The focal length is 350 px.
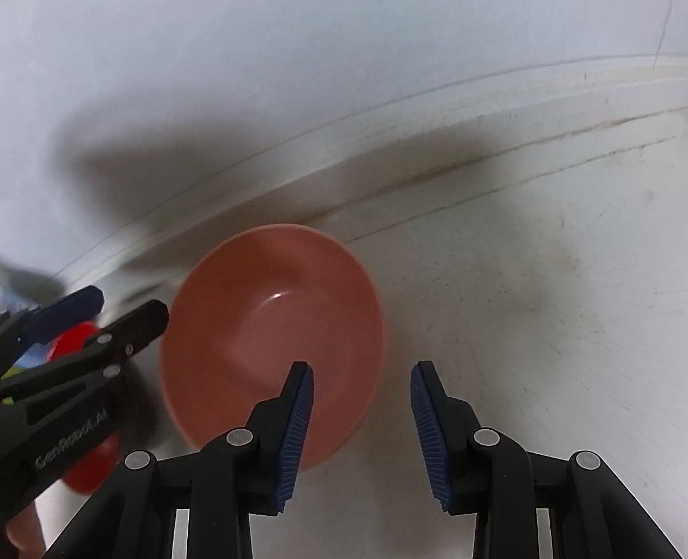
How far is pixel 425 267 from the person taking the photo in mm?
194

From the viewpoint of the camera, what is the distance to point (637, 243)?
158 mm

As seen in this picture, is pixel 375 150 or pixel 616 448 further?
pixel 375 150

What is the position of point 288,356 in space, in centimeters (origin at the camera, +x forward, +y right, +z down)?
(19.2, -3.1, 4.3)

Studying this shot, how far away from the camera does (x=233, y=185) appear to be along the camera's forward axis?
21.1cm

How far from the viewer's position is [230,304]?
20.0cm

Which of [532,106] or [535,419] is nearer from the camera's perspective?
[535,419]

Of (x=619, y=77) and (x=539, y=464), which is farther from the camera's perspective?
(x=619, y=77)

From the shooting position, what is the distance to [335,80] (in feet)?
0.558

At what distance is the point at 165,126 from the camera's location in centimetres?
16.7

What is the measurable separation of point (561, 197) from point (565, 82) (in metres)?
0.083

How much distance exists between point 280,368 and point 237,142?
134 millimetres

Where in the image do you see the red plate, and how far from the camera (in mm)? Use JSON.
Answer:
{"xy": [71, 340], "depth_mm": 192}

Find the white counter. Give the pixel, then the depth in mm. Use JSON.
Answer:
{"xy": [584, 340], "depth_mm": 149}

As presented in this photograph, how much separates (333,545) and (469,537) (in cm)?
6.7

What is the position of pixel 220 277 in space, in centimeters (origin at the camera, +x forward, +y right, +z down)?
(19.3, -7.1, -0.1)

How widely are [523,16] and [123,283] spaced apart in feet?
1.126

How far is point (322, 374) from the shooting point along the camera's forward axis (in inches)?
7.07

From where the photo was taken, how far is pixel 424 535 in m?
0.132
